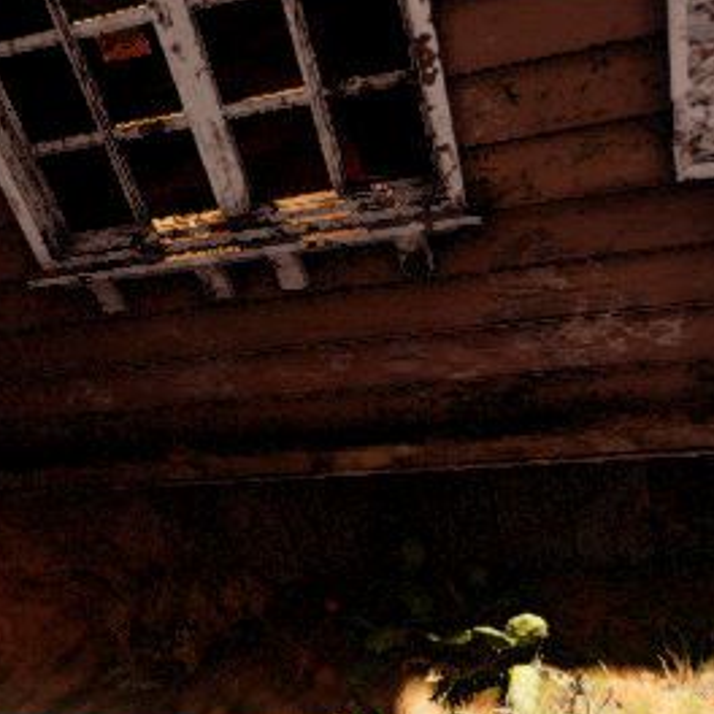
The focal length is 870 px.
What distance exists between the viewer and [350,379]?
9.96 feet

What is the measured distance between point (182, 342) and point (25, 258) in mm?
613

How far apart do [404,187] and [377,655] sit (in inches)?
71.5

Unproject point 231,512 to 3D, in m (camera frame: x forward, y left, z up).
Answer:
(3.75, 0.56, -0.65)

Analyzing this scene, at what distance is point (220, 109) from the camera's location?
247cm

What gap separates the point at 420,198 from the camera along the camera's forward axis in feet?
8.35

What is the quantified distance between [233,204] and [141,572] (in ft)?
7.07

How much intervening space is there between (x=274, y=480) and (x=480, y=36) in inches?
69.5

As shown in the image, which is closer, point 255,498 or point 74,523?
point 255,498

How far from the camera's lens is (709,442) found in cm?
292

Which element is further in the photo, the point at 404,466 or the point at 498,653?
the point at 498,653

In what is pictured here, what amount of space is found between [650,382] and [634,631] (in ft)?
3.55

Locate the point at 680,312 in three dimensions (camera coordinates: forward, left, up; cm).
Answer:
(274, -96, 15)

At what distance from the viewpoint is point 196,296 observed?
2867 millimetres

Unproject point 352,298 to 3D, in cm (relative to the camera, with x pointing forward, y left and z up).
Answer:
(282, 3, 20)

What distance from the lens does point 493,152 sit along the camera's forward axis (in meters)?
2.45

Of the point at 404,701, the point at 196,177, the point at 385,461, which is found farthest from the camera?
the point at 196,177

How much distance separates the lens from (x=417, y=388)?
120 inches

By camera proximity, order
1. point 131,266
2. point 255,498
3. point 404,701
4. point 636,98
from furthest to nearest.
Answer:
point 255,498 → point 404,701 → point 131,266 → point 636,98

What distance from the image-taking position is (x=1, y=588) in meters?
4.27

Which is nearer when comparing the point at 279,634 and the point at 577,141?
the point at 577,141

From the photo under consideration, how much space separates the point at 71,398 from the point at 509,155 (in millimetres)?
1868

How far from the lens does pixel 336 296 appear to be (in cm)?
283
